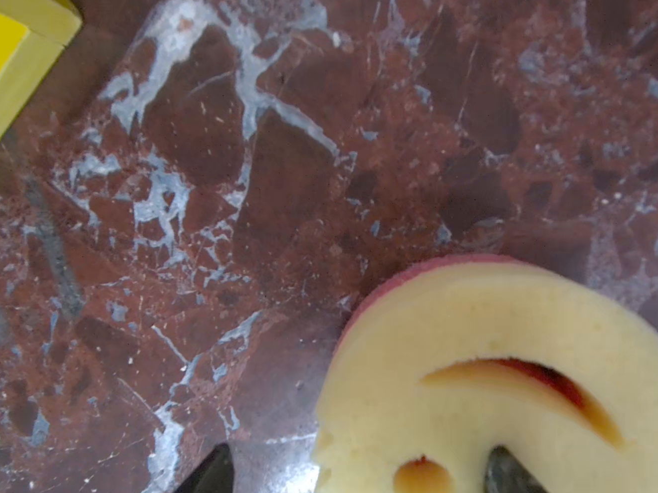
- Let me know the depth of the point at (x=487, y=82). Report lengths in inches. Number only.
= 4.2
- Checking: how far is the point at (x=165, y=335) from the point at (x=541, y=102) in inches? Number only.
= 6.2
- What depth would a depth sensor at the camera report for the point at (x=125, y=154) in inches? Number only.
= 5.3
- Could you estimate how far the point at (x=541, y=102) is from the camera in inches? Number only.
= 4.1
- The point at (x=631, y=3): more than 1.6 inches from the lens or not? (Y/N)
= Y
